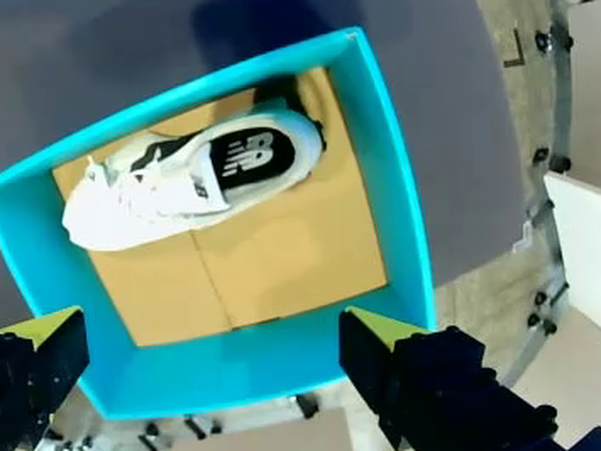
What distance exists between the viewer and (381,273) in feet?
1.494

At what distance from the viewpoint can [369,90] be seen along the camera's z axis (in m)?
0.268

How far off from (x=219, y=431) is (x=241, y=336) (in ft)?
4.723

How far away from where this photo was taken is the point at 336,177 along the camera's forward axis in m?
0.410

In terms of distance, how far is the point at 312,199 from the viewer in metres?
0.415

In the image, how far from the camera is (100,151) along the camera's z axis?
0.367 m

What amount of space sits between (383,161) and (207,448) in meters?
1.593

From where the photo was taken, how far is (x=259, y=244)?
0.425 meters

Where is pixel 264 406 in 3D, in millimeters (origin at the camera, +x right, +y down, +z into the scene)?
(-121, 844, 1524)

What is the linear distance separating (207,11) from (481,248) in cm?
47.2

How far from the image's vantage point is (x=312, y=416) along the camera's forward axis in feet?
4.667

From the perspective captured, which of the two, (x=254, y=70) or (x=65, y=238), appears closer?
(x=254, y=70)

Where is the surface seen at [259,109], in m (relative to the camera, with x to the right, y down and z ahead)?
(-0.033, -0.099, 0.295)

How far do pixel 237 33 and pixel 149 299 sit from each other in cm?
34.8

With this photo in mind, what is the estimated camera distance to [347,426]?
129.4cm

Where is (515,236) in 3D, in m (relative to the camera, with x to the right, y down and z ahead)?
(0.331, 0.028, 0.475)

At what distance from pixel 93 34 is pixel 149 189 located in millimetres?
216

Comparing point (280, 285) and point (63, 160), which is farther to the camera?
point (280, 285)

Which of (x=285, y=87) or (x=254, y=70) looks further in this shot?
(x=285, y=87)

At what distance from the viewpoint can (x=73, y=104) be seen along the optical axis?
34.7 cm

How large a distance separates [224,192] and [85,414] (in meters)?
1.940
